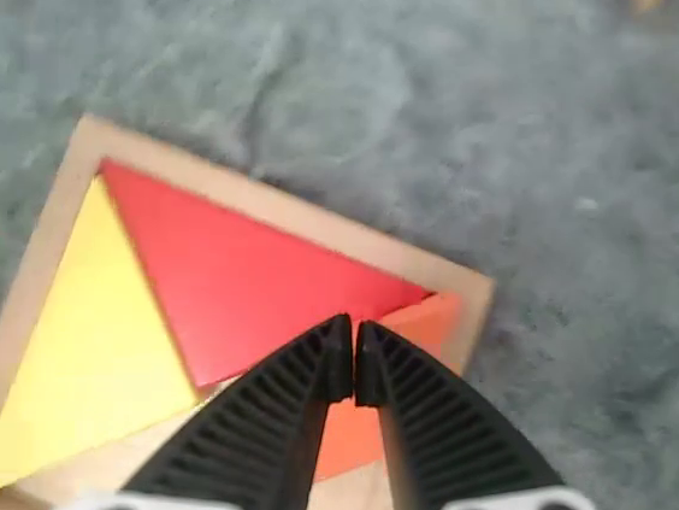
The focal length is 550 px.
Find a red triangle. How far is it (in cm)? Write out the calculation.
Location: (240, 286)
Edges: (201, 385), (266, 225)
Span in pixels = sqrt((266 - 201)**2 + (385 - 225)**2) = 173 px
Real span ~ 4.7 cm
Depth = focal length * real span / span in pixels = 550 * 4.7 / 173 = 14.9 cm
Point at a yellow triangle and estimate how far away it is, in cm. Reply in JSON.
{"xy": [100, 376], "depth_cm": 15.0}
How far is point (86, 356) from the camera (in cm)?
15.0
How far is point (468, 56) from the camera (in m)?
0.158
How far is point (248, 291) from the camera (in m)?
0.149
